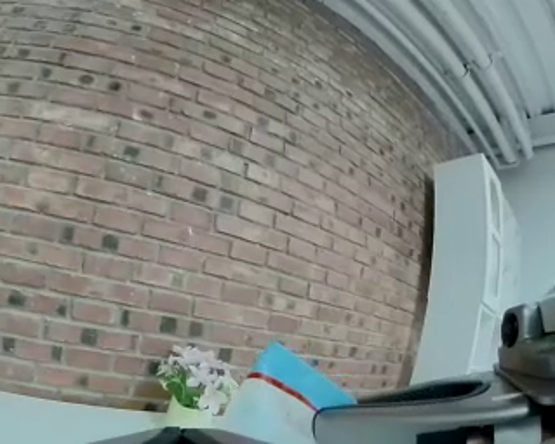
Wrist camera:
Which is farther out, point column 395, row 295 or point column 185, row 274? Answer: point column 395, row 295
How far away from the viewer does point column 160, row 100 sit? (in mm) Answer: 664
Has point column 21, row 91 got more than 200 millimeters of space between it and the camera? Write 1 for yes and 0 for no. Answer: 1
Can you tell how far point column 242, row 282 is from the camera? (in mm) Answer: 704
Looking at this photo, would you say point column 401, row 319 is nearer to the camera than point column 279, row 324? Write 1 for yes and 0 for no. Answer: 0
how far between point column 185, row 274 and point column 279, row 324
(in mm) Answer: 327
